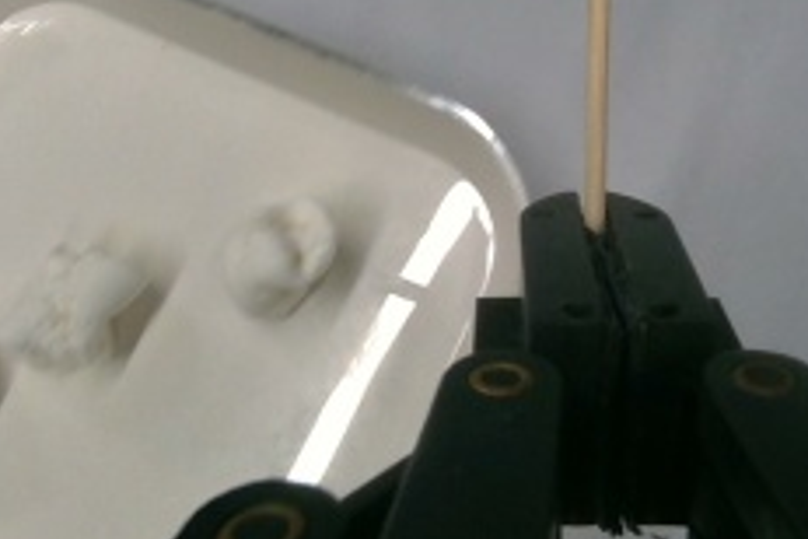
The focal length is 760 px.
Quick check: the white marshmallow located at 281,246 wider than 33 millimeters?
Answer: no
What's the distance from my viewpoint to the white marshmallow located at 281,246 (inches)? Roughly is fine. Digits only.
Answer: 6
